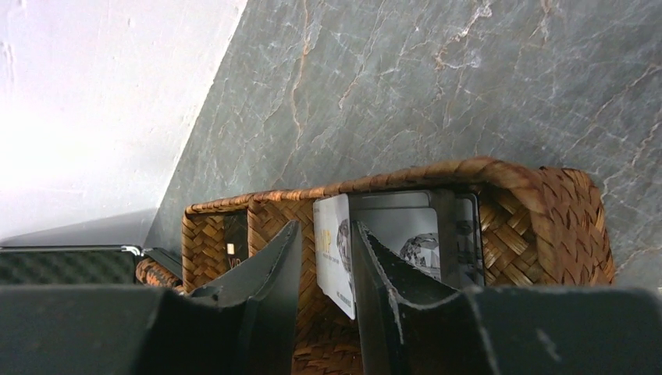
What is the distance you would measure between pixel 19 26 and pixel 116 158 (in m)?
0.19

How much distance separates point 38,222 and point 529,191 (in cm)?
62.6

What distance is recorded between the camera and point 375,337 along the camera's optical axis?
7.2cm

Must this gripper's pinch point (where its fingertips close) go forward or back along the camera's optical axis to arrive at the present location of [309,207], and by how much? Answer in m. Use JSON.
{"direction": "forward", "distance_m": 0.075}

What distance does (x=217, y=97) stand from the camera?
403 mm

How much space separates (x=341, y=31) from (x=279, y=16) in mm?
92

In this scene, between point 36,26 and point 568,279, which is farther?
point 36,26

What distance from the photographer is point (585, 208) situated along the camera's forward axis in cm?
12.6

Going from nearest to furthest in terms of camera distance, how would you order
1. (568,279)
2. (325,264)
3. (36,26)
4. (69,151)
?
(568,279), (325,264), (36,26), (69,151)

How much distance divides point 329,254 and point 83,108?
355 mm

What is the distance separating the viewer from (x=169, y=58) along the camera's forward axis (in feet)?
1.21

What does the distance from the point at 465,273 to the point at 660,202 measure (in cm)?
8.2

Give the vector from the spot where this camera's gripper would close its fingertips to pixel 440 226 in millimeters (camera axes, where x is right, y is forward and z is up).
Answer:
(55, 13, -1)

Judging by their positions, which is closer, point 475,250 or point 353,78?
point 475,250

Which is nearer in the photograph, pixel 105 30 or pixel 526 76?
pixel 526 76

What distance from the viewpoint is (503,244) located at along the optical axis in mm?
166

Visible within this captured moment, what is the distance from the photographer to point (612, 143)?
13.6cm

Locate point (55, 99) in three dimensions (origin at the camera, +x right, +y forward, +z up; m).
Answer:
(-0.291, 0.354, 0.095)

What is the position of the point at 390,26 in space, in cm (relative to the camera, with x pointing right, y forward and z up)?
(4.0, 21.8, 10.5)

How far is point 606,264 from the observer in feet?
0.43

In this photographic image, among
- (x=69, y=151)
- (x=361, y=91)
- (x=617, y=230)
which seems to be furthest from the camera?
(x=69, y=151)

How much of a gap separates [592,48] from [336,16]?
0.17 meters

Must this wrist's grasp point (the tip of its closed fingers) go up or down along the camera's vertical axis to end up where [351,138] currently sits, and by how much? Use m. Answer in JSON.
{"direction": "up", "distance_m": 0.053}

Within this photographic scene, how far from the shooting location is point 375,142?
8.95 inches

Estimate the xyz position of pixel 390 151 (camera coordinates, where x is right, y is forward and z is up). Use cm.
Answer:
(4.0, 21.8, 2.4)

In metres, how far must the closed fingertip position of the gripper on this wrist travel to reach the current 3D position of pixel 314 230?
0.07

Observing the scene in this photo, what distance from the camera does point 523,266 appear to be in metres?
0.16
